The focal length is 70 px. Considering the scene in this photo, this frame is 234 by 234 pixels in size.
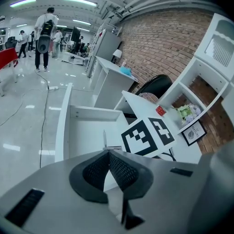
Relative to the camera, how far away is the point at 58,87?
1056 millimetres

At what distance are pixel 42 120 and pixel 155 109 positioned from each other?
1.23m

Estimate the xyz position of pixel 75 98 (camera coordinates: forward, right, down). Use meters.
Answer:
(1.136, -0.776, -0.355)

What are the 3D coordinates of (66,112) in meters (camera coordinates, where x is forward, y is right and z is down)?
(0.139, -0.121, -0.010)

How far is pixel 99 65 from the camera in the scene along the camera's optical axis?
1.27 m

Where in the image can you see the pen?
[104, 136]

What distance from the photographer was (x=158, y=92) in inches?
21.50

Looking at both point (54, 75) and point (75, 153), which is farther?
point (54, 75)

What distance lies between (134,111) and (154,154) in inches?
8.49

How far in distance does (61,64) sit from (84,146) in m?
3.33

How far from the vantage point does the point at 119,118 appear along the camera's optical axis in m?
0.44

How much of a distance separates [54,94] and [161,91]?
1548 millimetres

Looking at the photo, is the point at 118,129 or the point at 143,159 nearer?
the point at 143,159

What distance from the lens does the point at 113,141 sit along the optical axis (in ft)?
1.21

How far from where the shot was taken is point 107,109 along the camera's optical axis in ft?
1.26

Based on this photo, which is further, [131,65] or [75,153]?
[131,65]

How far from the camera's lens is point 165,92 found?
19.04 inches

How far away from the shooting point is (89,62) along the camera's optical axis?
1.94m
